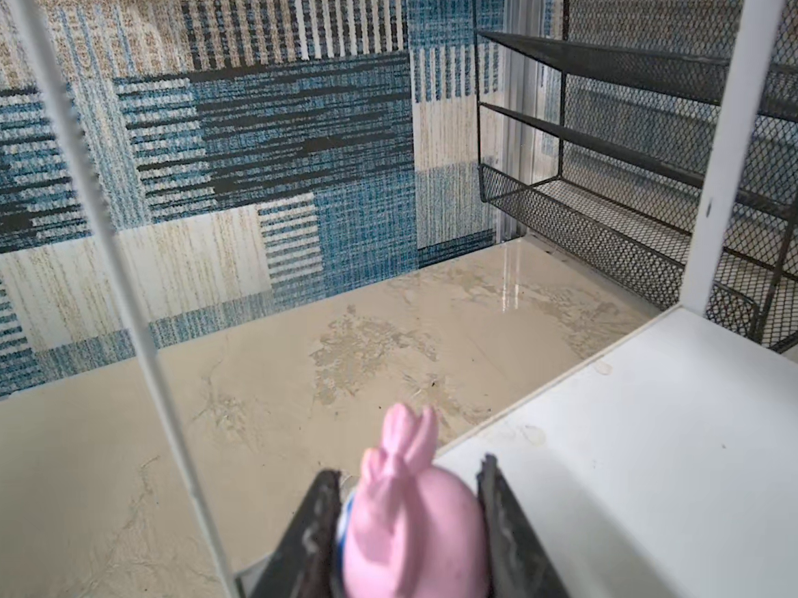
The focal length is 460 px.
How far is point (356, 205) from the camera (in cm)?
60.6
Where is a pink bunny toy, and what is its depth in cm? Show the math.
Location: (413, 545)
Edge pixels: (346, 528), (484, 528)
Size in pixels = 484 − 346 = 138 px
True size ≈ 2.3 cm
Depth = focal length × true size / size in pixels = 460 × 2.3 / 138 = 7.7 cm
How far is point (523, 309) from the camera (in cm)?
50.5
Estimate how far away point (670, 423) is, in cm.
15.3
